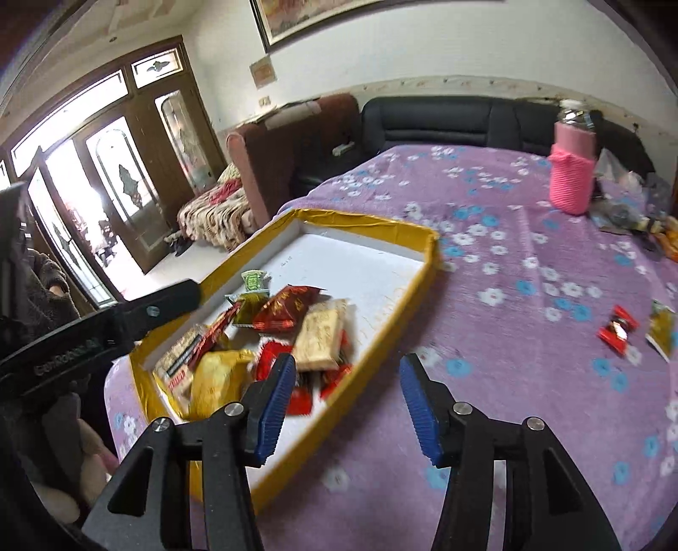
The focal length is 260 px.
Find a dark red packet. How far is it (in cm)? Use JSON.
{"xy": [286, 311], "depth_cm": 22.8}
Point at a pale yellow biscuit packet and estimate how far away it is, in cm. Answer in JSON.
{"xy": [320, 334], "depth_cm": 21.2}
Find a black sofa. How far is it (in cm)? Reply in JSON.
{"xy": [445, 123], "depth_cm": 114.0}
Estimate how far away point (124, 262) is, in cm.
231.8
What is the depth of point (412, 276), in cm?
27.2
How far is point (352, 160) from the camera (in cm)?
140.0
